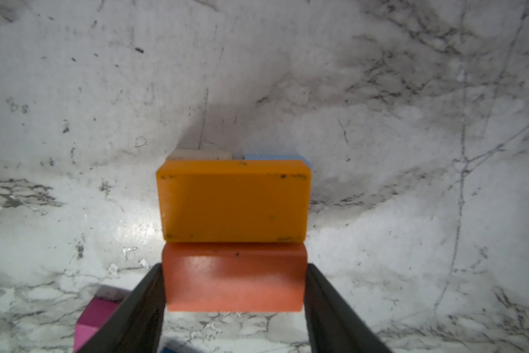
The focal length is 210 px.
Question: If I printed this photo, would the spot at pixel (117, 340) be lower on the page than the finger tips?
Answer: Yes.

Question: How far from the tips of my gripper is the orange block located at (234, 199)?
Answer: Around 0.037 m.

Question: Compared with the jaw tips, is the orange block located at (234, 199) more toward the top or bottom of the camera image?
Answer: Top.

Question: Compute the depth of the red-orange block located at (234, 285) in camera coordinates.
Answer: Around 0.089 m.

